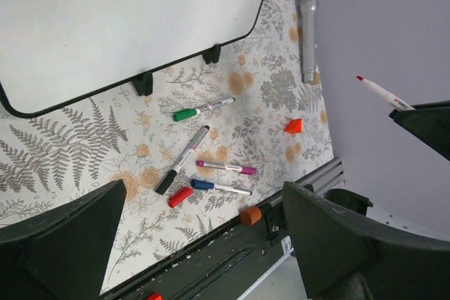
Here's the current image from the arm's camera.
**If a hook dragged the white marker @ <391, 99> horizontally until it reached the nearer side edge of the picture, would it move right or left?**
right

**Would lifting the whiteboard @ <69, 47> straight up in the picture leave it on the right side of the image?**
no

